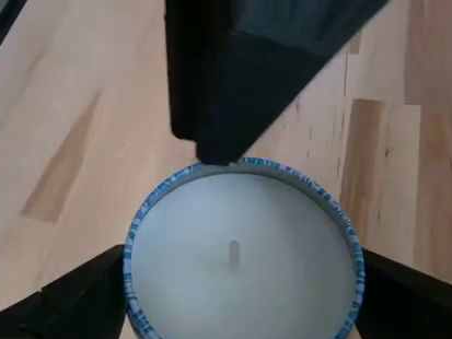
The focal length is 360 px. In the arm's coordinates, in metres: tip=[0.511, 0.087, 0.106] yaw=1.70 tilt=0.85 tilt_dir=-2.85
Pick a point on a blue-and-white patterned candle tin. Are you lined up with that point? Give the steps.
Blue-and-white patterned candle tin: pixel (243, 261)
Where the gripper would land if lowered straight down: (242, 257)
Gap right in the picture ≈ 0.000 m
Gap up in the picture ≈ -0.004 m
Picture right, in the arm's axes = (cos(yaw), sin(yaw)) = (cos(1.70), sin(1.70)) = (-0.129, 0.992)
Picture up, in the arm's axes = (-sin(yaw), cos(yaw)) = (-0.992, -0.129)
Move = gap right × picture right + gap up × picture up = 0.000 × (-0.129, 0.992) + (-0.004) × (-0.992, -0.129) = (0.004, 0.001) m
Target = tip + move = (0.511, 0.087) + (0.004, 0.001) = (0.515, 0.088) m
Distance to move = √(0.004² + 0.001²) = 0.004 m
Lined up (within 0.02 m)? 0.004 < 0.02, so yes
